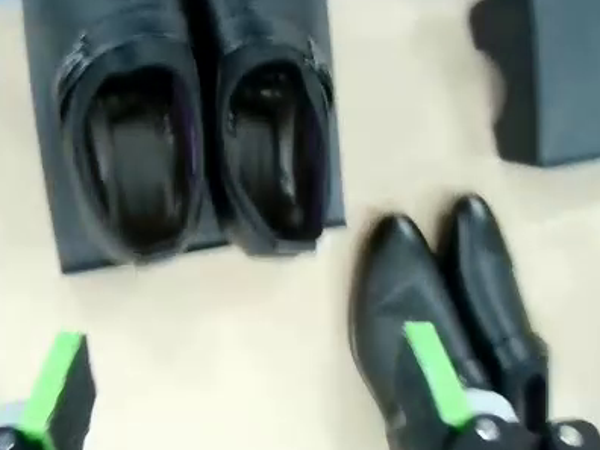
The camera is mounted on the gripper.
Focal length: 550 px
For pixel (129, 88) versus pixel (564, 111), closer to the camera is pixel (129, 88).
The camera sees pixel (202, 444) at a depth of 17.2in.
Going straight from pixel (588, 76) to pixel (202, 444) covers 20.0in.
